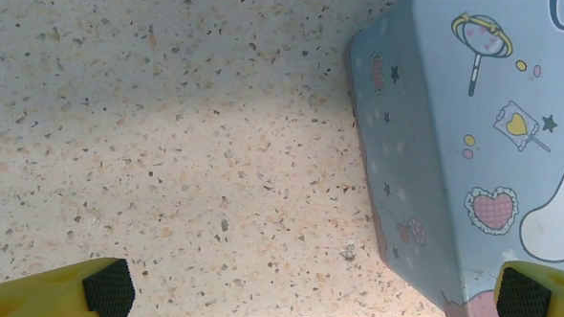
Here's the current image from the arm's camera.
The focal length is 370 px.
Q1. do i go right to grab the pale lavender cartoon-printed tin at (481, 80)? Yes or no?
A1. Yes.

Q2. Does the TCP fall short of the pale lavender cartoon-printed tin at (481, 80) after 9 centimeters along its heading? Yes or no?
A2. No.

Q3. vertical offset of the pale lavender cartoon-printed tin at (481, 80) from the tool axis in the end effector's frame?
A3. 3.7 centimeters up.

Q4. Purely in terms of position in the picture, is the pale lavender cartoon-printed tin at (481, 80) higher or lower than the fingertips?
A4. Higher.

